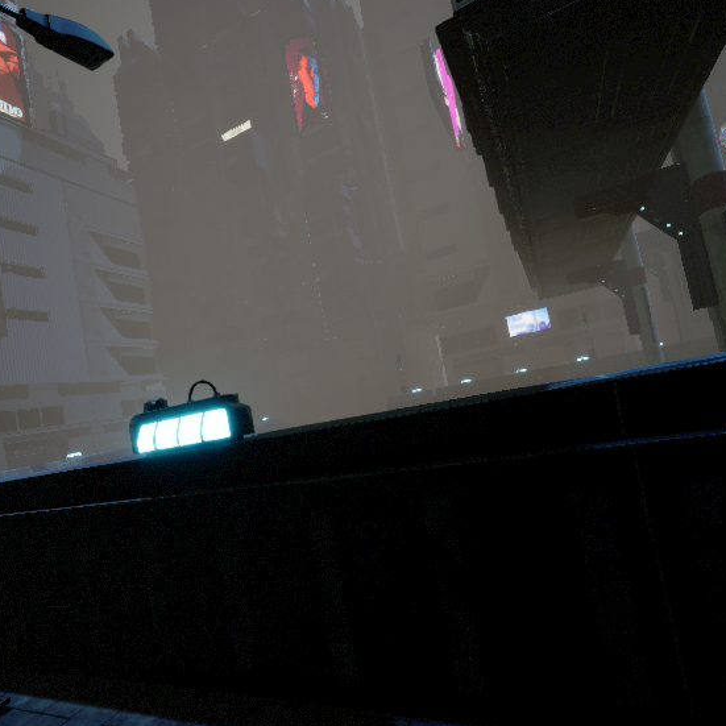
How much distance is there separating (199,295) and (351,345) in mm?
33254

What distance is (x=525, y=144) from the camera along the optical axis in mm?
11162

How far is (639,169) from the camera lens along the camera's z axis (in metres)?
13.8

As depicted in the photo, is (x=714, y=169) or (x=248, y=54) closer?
(x=714, y=169)

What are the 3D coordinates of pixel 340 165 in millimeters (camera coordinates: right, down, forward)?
(-3336, -30878, 66841)

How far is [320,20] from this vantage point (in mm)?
68947

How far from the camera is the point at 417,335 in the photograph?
73873mm

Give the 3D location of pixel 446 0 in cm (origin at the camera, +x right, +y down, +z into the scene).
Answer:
(1194, -5143, 6029)

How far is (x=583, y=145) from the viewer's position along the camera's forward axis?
11715 mm

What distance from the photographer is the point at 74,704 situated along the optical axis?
3803 millimetres

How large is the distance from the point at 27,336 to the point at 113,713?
6706 cm

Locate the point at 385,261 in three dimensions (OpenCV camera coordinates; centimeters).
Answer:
(370, -1602, 6701)

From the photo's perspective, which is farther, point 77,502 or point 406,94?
point 406,94

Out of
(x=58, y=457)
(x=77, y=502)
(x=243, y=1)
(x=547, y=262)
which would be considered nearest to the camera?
(x=77, y=502)

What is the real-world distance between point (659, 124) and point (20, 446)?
220 feet

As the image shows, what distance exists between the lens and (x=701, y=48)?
337 inches

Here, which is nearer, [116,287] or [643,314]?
[643,314]

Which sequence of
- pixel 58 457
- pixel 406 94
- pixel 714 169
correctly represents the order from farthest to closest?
1. pixel 406 94
2. pixel 58 457
3. pixel 714 169

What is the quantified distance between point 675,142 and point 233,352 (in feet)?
218

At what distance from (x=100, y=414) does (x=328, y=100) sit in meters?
59.1

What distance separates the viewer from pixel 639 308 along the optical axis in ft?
83.6

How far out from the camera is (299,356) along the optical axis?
70.1 meters

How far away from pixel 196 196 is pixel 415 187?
42057 mm
